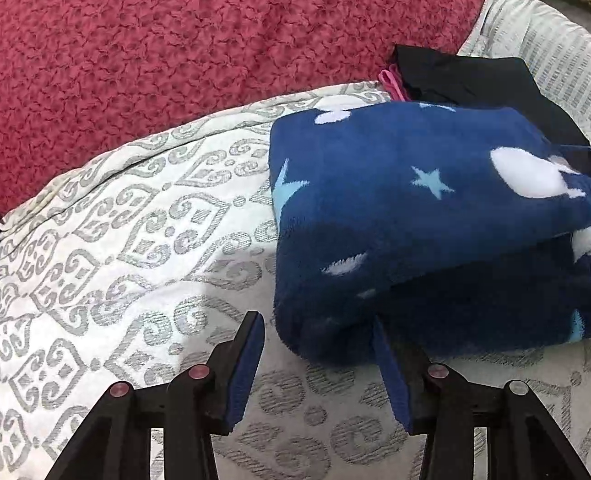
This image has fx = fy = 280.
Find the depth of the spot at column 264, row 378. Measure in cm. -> 14.3 cm
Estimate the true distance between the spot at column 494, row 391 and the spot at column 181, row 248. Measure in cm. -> 22.1 cm
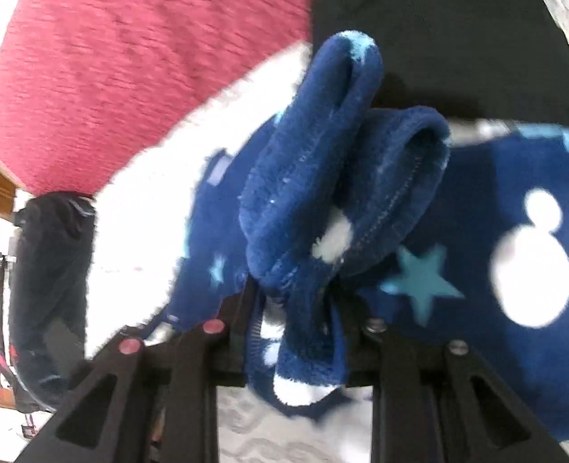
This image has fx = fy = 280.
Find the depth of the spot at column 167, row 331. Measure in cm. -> 26.3 cm
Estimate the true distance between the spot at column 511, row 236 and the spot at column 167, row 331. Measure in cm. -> 32.1 cm
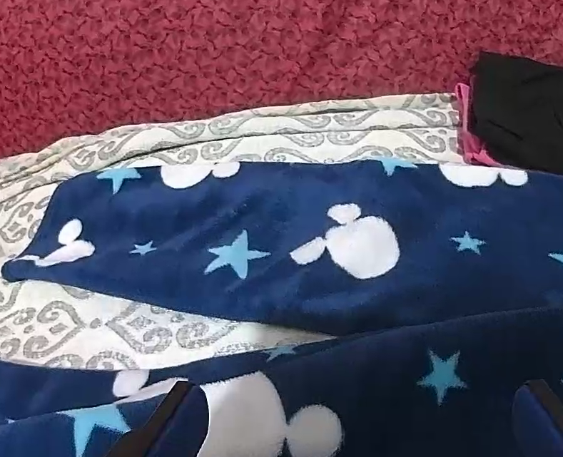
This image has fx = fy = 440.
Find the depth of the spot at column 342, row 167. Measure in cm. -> 39.5 cm
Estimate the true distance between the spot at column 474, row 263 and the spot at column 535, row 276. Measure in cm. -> 4.5 cm
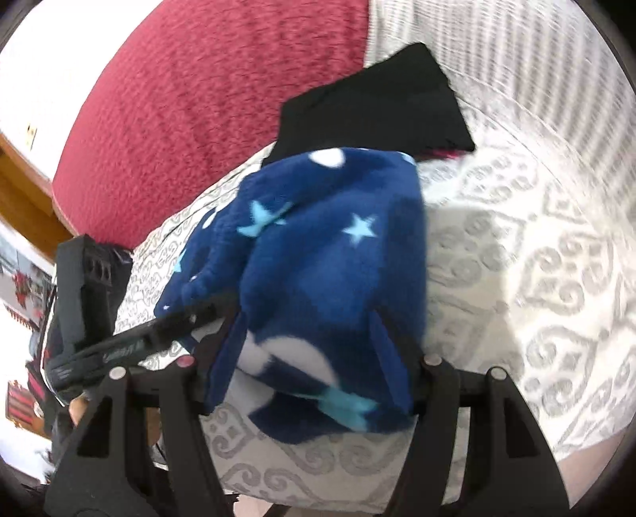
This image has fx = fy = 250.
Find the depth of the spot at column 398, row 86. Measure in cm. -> 26.1 cm
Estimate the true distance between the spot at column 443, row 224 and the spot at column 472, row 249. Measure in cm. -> 4.1 cm
